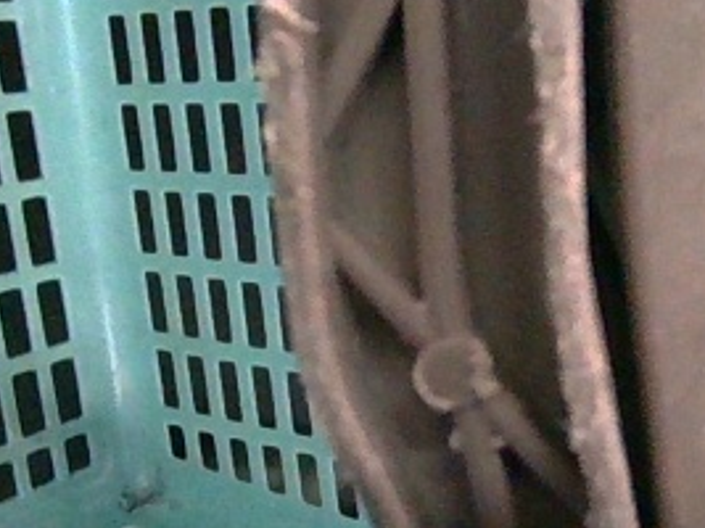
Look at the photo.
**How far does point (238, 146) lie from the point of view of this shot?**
31.9 centimeters

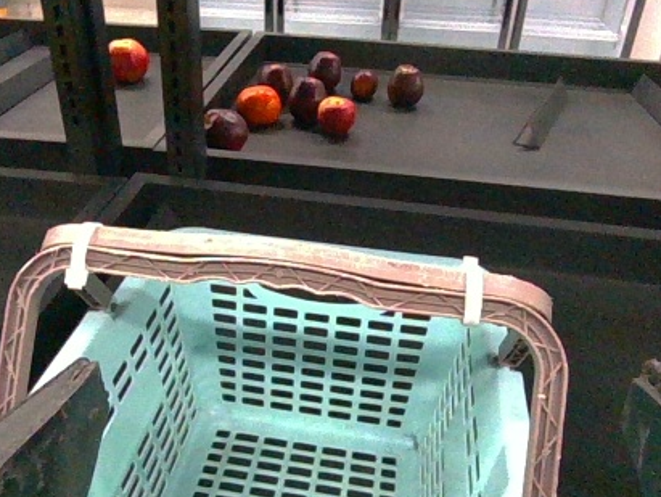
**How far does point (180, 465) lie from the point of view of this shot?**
55.8 centimeters

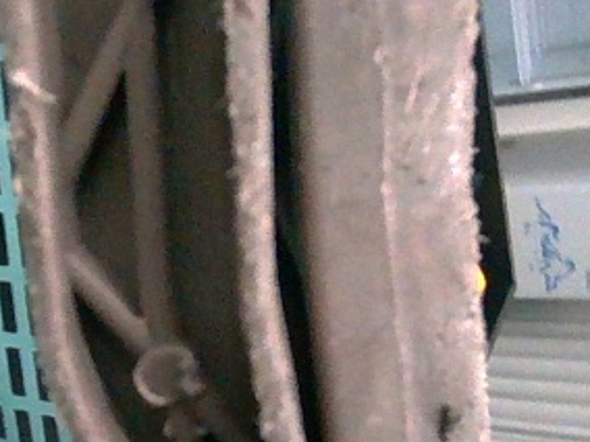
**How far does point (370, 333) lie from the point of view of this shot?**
7.2 centimeters

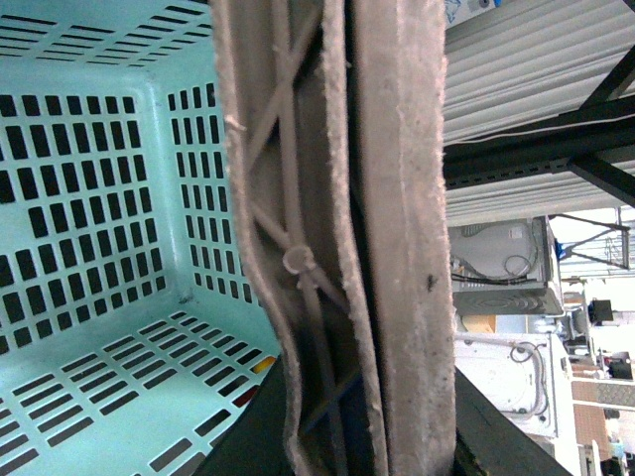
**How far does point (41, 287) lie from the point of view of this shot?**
28.9 centimeters

